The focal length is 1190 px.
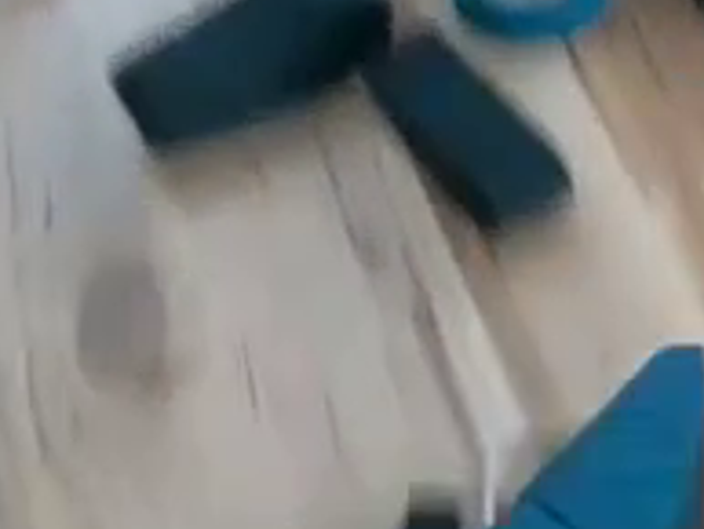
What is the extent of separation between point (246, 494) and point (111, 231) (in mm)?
67

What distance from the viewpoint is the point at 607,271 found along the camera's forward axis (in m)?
0.25

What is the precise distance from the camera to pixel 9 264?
0.872 ft

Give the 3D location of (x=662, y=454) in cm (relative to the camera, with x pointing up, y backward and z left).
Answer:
(-1.3, -7.8, -2.1)

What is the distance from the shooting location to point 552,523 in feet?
0.23

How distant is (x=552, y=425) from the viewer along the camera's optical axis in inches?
9.14

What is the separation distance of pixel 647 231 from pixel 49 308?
122 millimetres

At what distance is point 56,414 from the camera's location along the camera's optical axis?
24.7cm

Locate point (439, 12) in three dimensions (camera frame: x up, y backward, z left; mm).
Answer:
(62, -292, -22)

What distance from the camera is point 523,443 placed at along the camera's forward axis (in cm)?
23.1

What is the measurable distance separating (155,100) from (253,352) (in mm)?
57

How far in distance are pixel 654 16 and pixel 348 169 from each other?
0.281 ft

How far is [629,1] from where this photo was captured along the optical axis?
0.946 feet

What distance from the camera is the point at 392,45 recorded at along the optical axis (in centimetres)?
27.4

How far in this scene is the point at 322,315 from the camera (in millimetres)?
251

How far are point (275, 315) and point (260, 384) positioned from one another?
1.5 centimetres

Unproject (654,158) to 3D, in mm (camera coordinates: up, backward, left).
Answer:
(24, -263, -68)
